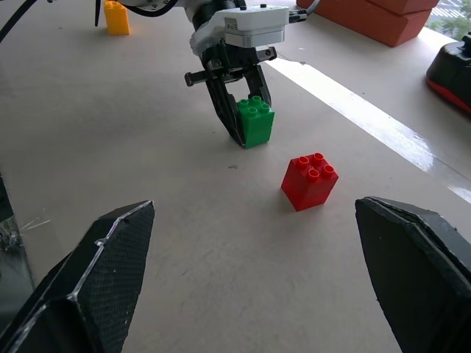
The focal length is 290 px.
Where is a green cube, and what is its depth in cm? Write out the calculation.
Location: (257, 114)
Edges: (253, 96), (262, 143)
Apparent size = √((262 − 253)² + (143 − 96)²) = 48 px
Physical size ≈ 4.8 cm
Depth = focal length × physical size ÷ apparent size = 290 × 4.8 ÷ 48 = 29.0 cm
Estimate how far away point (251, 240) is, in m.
0.226
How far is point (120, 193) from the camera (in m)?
0.243
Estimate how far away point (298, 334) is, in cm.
18.1
